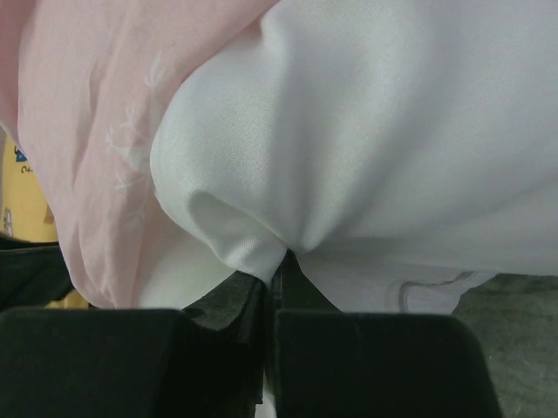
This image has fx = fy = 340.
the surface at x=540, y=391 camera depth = 20.0 cm
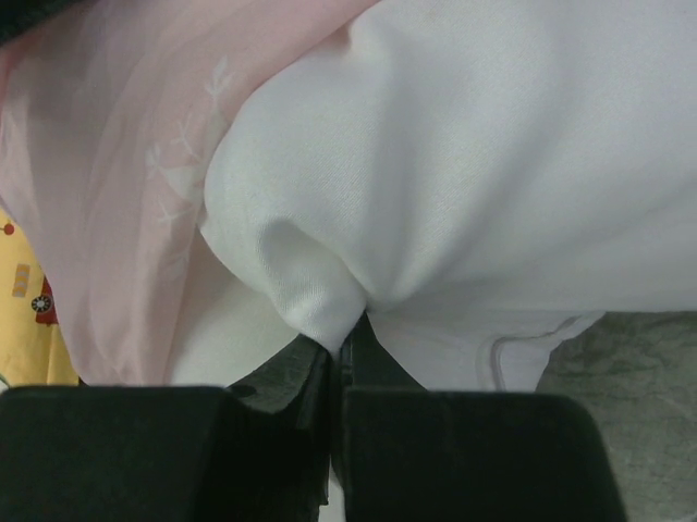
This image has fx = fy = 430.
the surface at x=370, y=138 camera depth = 10.5 cm
